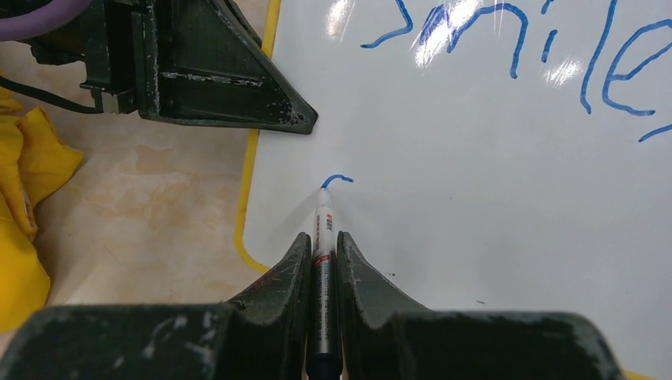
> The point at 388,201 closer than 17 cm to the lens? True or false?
False.
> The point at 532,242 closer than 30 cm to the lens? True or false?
True.
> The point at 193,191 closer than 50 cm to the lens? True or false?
True.
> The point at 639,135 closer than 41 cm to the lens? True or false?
True.
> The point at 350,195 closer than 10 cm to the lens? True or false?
False.
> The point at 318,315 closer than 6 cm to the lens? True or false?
False.
